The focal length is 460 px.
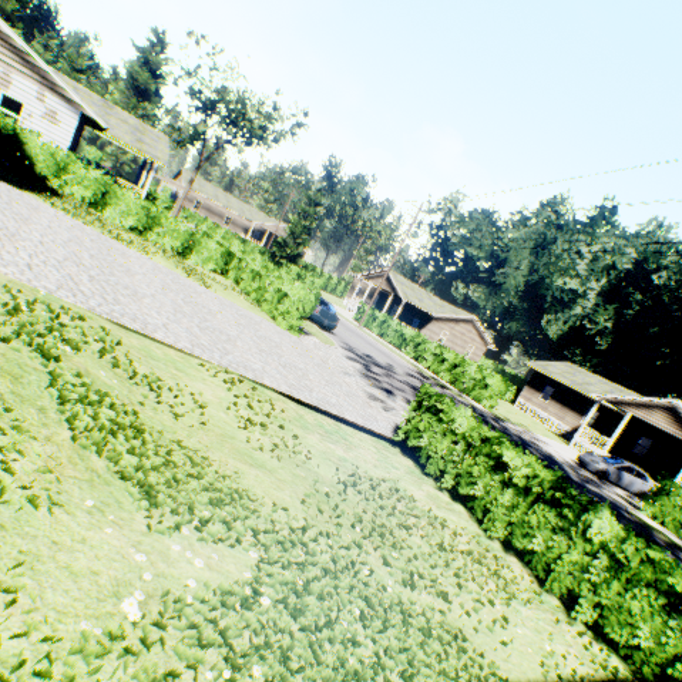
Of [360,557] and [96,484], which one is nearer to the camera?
[96,484]

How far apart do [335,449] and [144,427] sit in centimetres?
467

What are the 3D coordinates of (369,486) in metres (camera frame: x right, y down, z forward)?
(0.53, 2.71, 8.19)

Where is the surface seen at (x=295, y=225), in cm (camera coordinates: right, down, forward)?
(-593, -1504, 6288)

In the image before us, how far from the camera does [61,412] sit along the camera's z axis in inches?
156

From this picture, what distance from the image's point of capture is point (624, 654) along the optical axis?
6.82 meters

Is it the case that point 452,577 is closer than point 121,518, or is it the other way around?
point 121,518

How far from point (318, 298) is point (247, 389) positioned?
11940 millimetres

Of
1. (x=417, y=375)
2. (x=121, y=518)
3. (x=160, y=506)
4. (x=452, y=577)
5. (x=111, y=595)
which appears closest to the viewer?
(x=111, y=595)

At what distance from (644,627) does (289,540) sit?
19.3 feet

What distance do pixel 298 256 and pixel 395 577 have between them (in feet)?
204

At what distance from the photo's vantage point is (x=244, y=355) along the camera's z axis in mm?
11605

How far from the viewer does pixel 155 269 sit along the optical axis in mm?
16146

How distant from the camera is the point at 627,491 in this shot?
2655 cm

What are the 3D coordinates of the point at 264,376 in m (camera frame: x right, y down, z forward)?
(-1.78, 0.87, 10.70)

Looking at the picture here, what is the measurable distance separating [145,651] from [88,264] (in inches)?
415

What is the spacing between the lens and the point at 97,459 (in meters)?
4.24

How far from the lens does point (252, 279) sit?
2603cm

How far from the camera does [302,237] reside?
62.4 meters

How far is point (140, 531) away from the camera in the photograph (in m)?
3.72

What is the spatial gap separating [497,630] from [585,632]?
2295 millimetres

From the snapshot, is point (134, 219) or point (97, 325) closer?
point (97, 325)

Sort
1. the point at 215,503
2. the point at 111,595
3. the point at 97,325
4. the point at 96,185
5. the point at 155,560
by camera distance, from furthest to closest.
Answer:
the point at 96,185
the point at 97,325
the point at 215,503
the point at 155,560
the point at 111,595
